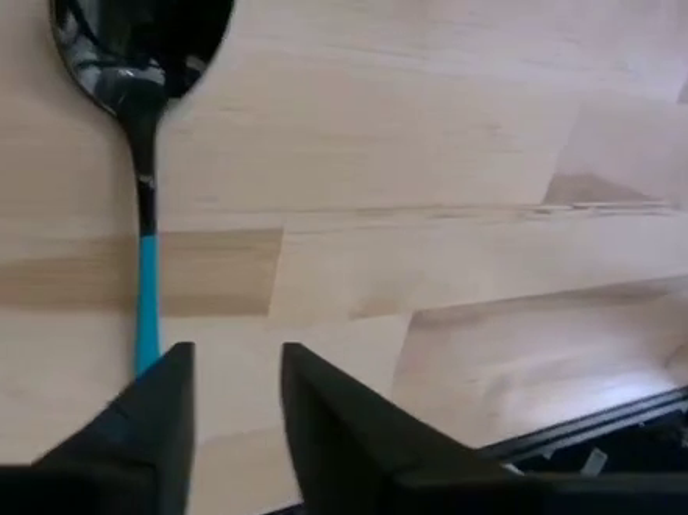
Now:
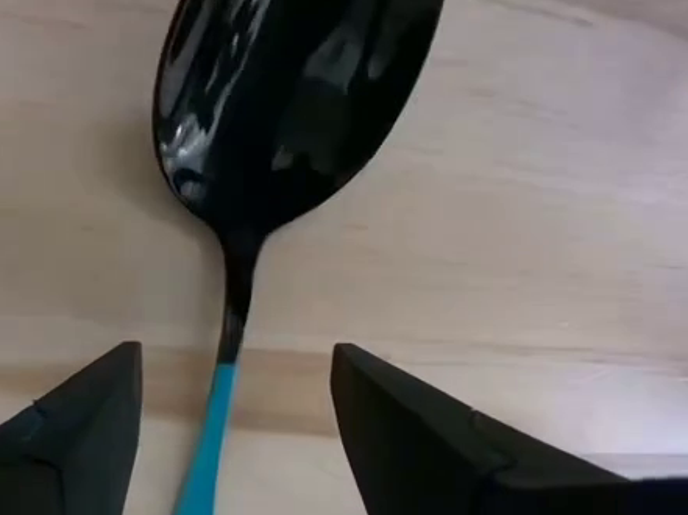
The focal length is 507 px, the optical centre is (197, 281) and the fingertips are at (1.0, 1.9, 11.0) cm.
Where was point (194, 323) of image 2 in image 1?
[109, 212]
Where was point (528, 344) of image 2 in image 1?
[385, 206]
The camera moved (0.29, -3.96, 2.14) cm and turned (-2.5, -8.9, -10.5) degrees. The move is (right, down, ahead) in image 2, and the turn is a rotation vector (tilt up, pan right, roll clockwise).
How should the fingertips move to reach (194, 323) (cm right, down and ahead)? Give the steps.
Same point in image 1: (109, 212)
Lens distortion: small
Without the rotation = (109, 212) rotated by (2.5, 8.9, 10.5) degrees = (204, 183)
Shift in y = 183 - 323 = -140 px
Pixels from centre = 183 - 281 = -98 px
Depth = (focal length · move down - pixels from centre · move ahead) / shift = (507 · (-3.96) - (-98) · 2.14) / (-140) = (-2007.72 - (-209.72)) / (-140) = -1798 / (-140) = 12.8 cm
Right of the camera = (x - centre x) · depth / focal length = (194 - 197) · 12.8 / 507 = -0.1 cm
Down from the camera = (y - centre y) · depth / focal length = (323 - 281) · 12.8 / 507 = 1.1 cm
Offset = (right, down, depth) - fingertips = (-0.1, 1.1, 12.8) - (1.0, 1.9, 11.0) = (-1.1, -0.8, 1.8) cm
If I closed now, would that point be between the fingertips? no
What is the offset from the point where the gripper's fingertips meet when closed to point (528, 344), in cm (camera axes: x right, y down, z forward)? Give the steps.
Same point in image 1: (385, 206)
Lens distortion: small
Without the rotation = (385, 206) rotated by (2.5, 8.9, 10.5) degrees = (496, 223)
Shift in y = 223 - 344 = -121 px
Pixels from centre = 223 - 281 = -58 px
Depth = (focal length · move down - pixels from centre · move ahead) / shift = (507 · (-3.96) - (-58) · 2.14) / (-121) = (-2007.72 - (-124.12)) / (-121) = -1883.6 / (-121) = 15.6 cm
Right of the camera = (x - centre x) · depth / focal length = (528 - 197) · 15.6 / 507 = 10.2 cm
Down from the camera = (y - centre y) · depth / focal length = (344 - 281) · 15.6 / 507 = 1.9 cm
Offset = (right, down, depth) - fingertips = (10.2, 1.9, 15.6) - (1.0, 1.9, 11.0) = (9.2, 0.0, 4.6) cm
If I closed now, would that point be between the fingertips? no
